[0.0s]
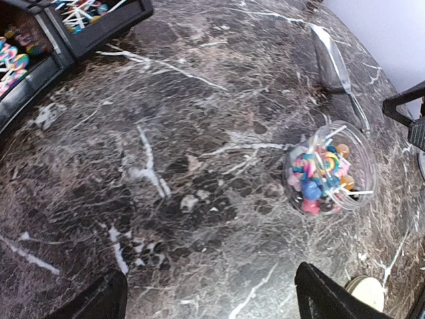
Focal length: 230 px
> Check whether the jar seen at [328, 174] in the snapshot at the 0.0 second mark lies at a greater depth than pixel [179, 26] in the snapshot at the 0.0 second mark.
no
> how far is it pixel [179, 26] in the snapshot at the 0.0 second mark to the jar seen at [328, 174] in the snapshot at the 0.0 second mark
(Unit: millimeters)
257
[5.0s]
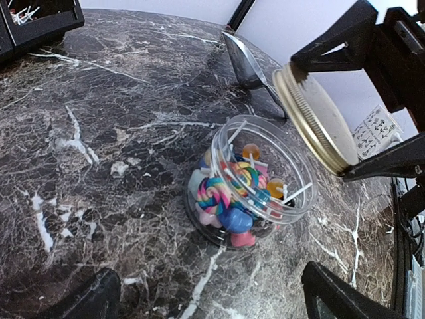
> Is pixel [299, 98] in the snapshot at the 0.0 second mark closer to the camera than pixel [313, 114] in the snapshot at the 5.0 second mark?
no
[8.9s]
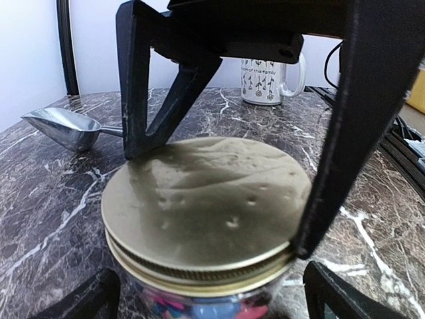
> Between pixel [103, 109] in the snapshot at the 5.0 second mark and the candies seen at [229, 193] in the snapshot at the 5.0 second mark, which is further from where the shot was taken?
pixel [103, 109] in the snapshot at the 5.0 second mark
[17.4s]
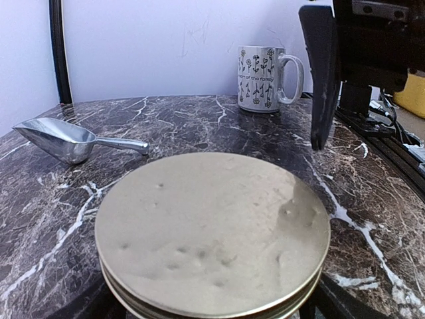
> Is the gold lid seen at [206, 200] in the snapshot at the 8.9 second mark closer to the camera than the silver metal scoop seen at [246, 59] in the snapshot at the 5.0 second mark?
yes
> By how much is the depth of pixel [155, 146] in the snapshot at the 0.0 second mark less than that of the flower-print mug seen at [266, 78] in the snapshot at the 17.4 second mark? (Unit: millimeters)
163
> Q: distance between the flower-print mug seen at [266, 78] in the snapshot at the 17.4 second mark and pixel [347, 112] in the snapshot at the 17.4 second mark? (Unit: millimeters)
174
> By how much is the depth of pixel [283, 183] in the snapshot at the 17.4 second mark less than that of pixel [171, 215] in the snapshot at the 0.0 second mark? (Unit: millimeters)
93
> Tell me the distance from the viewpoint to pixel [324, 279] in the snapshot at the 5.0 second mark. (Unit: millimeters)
74
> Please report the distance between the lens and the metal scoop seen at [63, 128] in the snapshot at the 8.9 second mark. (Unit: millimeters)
221
